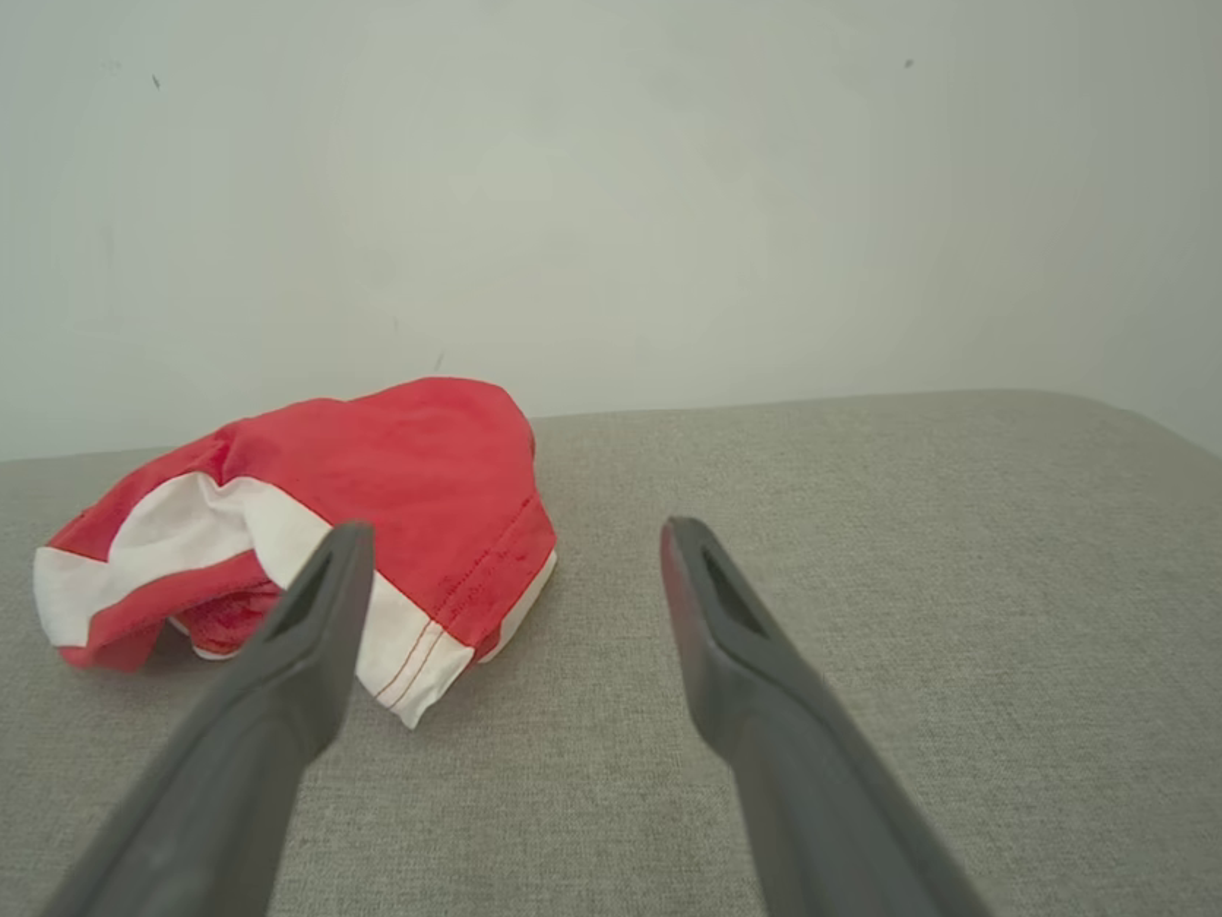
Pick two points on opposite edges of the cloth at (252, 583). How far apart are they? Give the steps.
Physical size: about 19.3 cm
Endpoints: (42, 625), (551, 526)
Size in pixels = sqrt((551 - 42)^2 + (625 - 526)^2) = 519 px
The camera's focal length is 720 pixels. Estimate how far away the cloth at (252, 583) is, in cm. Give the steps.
Distance from the camera = focal length * physical size / size in pixels = 720 * 19.3 / 519 = 26.8 cm
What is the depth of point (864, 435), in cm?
41.8
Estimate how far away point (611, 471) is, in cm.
38.7
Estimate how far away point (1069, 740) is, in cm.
21.8
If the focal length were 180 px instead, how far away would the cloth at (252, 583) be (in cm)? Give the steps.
Distance from the camera = focal length * physical size / size in pixels = 180 * 19.3 / 519 = 6.7 cm
